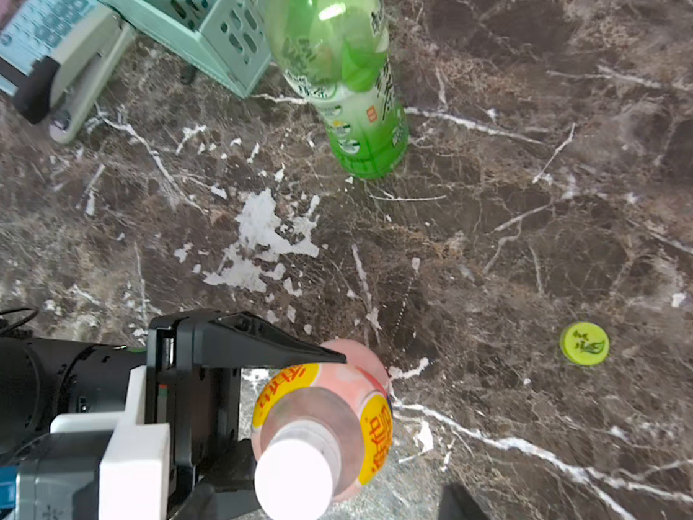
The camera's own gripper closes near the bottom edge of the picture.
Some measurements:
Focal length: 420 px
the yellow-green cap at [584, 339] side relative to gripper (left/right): right
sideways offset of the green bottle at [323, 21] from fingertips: 0.003 meters to the left
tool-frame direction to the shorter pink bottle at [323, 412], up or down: down
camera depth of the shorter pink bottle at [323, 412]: 0.185 meters
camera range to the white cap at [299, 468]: 0.151 meters
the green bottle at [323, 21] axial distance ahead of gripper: 0.176 meters
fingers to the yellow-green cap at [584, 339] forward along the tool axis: 0.196 meters
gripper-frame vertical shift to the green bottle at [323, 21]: 0.100 meters up
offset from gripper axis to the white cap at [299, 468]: 0.011 meters to the left; 0.039 meters down
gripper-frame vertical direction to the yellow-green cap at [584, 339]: down
